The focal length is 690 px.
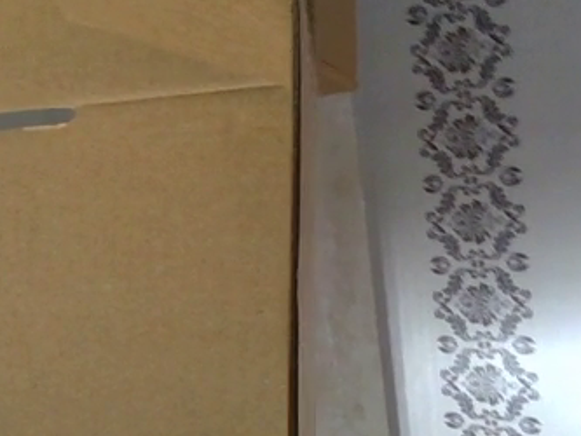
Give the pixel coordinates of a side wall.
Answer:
(9, 333)

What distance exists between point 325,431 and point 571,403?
17.6cm

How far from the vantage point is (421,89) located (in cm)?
49.9

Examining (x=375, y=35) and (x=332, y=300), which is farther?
(x=375, y=35)

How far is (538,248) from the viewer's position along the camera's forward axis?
1.536ft

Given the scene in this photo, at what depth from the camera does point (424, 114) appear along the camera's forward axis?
0.500 meters

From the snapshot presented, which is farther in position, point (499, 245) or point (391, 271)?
point (391, 271)

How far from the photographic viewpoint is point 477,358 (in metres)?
0.497

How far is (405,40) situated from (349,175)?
0.106m

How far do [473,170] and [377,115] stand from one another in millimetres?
82

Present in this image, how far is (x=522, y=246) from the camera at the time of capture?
47.4 cm

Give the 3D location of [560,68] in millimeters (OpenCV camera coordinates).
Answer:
(175, -96, 451)

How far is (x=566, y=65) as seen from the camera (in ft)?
1.474

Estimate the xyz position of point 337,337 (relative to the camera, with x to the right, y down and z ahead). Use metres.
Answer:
(0.031, 0.080, 0.454)

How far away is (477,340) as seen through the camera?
496mm

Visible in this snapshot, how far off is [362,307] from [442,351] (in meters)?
0.076

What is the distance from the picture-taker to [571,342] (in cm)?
46.3
